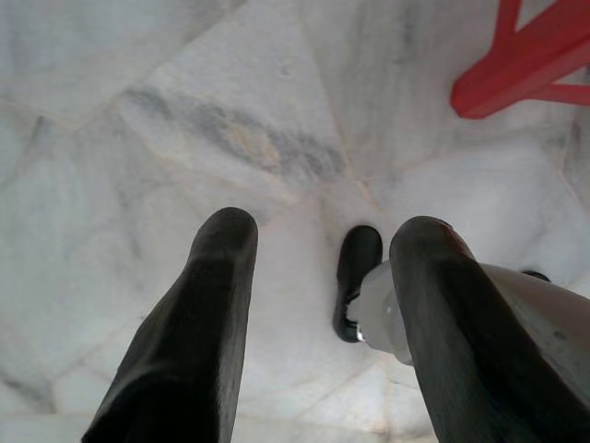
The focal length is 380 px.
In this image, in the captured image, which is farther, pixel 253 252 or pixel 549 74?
pixel 549 74

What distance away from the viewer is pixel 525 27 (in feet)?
1.56

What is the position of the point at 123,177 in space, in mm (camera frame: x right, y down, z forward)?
(-299, -80, 654)

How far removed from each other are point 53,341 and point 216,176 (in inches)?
16.16

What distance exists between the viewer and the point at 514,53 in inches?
19.25

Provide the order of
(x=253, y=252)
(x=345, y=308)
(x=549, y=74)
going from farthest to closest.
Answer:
(x=345, y=308) → (x=549, y=74) → (x=253, y=252)

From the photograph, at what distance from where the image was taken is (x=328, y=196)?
2.138 ft

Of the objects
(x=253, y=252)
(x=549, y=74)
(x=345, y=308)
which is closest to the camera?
(x=253, y=252)

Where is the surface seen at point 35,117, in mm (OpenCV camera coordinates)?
(-449, -183, 648)

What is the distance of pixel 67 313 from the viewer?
0.67m

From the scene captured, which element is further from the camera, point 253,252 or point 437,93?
point 437,93

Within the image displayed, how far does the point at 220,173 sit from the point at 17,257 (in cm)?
38.8

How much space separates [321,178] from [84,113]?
0.42m

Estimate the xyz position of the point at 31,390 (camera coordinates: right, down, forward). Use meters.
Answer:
(-0.470, 0.295, 0.673)

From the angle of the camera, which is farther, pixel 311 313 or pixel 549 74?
pixel 311 313

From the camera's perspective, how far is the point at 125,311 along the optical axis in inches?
26.29

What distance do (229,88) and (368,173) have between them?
0.912 feet

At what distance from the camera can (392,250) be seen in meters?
0.11

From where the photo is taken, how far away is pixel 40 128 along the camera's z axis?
25.56 inches

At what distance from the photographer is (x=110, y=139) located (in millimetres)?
650

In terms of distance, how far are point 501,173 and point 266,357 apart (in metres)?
0.52

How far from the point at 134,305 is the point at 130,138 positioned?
0.29 meters

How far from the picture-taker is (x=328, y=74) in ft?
2.11
